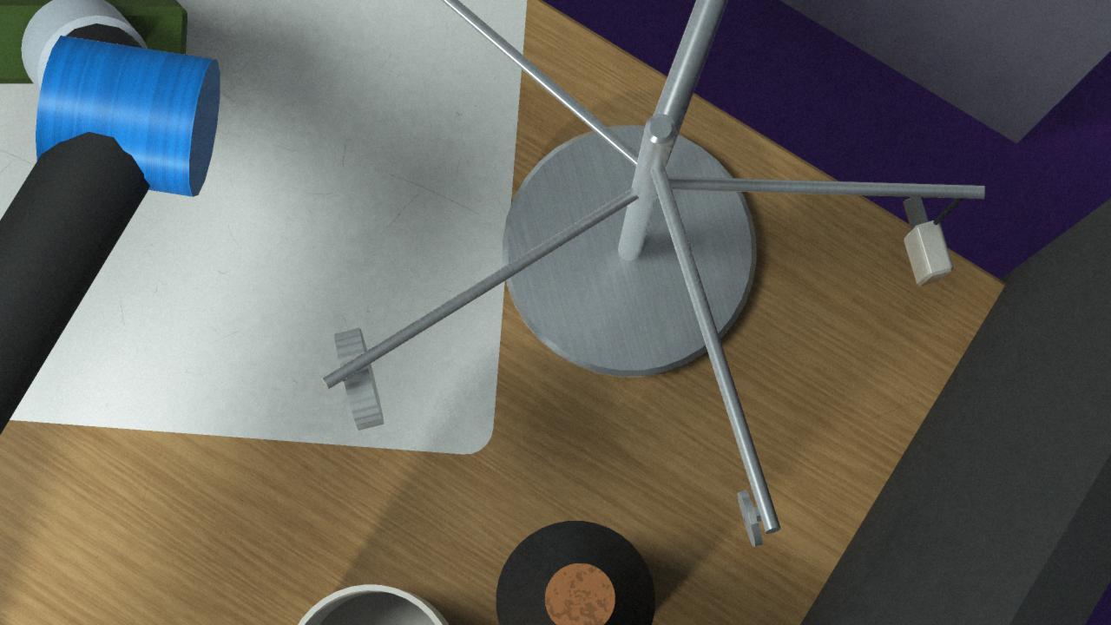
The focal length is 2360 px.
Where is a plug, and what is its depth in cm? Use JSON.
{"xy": [925, 245], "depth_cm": 119.1}
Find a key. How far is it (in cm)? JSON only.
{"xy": [750, 518], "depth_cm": 104.1}
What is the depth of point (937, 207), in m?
2.168
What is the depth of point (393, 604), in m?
1.304
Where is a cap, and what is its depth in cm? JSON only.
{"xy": [359, 381], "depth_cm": 110.1}
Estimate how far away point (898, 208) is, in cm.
216.7
